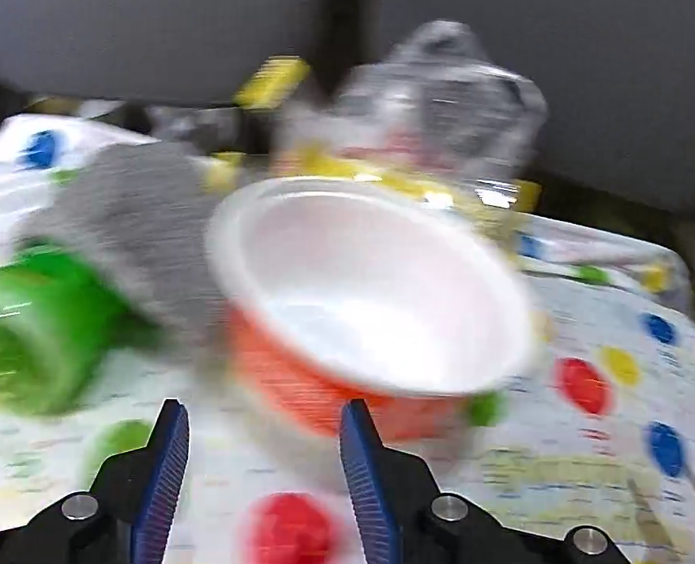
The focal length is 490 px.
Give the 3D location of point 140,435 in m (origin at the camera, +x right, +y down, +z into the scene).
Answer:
(-0.089, 0.068, 0.193)

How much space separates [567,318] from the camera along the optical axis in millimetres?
363

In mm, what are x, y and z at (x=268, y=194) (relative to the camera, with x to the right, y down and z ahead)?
(-37, -42, 229)

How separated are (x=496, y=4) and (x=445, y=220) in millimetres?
234

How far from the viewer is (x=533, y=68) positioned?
0.372 meters

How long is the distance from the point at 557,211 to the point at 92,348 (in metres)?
0.465

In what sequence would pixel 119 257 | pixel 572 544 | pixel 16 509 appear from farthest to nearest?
pixel 119 257 > pixel 16 509 > pixel 572 544

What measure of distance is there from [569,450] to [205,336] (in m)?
0.210

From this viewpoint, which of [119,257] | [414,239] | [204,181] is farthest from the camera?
[204,181]

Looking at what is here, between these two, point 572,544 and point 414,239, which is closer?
point 572,544

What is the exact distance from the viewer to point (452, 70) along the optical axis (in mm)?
353

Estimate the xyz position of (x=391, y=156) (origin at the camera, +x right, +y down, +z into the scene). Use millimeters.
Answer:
(33, -90, 346)

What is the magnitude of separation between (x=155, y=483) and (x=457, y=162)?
1.111 ft

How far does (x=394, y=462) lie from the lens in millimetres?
93

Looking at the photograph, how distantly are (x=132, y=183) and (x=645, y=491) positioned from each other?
34.9cm

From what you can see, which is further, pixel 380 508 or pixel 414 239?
pixel 414 239

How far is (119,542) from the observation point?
0.210 feet

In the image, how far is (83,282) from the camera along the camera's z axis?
0.199m

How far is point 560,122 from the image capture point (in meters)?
0.393

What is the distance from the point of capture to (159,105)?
0.419 m

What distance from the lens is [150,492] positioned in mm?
77

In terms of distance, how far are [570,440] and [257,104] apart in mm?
260

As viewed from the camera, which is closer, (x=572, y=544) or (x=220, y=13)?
(x=572, y=544)
